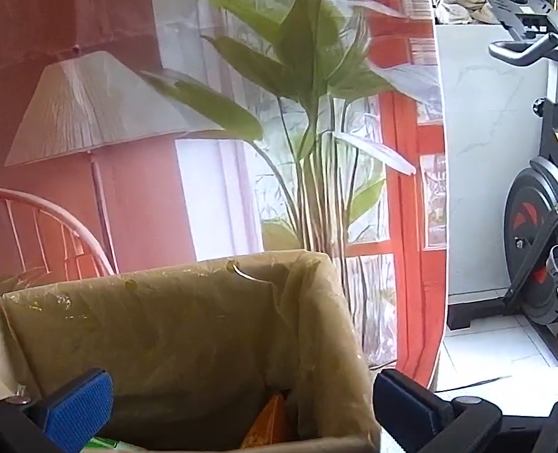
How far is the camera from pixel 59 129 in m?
0.53

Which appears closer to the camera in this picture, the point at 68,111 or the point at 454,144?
the point at 68,111

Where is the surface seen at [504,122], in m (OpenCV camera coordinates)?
(0.788, -0.369, 1.477)

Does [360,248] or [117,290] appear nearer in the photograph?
[117,290]

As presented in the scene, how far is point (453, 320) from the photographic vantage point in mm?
1483

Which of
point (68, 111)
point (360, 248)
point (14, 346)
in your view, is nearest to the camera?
point (14, 346)

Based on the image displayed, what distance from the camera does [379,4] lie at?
0.58 meters

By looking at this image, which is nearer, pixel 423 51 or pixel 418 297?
pixel 423 51

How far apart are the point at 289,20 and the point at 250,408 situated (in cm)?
45.8

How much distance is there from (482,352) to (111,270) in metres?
1.17

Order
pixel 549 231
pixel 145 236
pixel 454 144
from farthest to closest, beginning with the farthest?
pixel 454 144
pixel 549 231
pixel 145 236

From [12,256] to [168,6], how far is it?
1.250ft

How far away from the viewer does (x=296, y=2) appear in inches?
21.84

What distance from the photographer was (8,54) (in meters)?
0.48

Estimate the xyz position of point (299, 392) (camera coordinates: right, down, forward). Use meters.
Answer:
(0.018, 0.129, 0.351)

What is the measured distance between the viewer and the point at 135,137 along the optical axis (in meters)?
0.55

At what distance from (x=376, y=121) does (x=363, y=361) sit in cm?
45.5

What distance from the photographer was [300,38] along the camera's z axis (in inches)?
22.36

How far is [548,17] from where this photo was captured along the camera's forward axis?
1074 mm

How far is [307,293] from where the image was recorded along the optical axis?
34.0 cm

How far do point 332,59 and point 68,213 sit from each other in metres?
0.39

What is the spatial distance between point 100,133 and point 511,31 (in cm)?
107.2

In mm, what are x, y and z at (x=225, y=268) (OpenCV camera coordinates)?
(-41, 33, 363)
